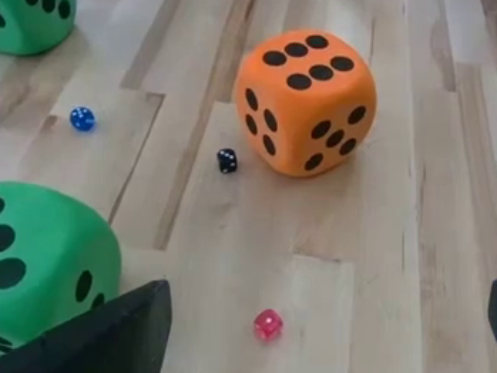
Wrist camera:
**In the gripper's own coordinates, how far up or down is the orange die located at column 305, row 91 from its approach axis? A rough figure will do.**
Up by 3 centimetres.

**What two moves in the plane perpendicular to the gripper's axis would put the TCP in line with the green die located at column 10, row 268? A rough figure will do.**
Left by 14 centimetres, down by 4 centimetres.

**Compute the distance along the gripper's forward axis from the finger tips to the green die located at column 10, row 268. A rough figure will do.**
Roughly 10 centimetres.

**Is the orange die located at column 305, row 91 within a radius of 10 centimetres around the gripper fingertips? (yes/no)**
No.

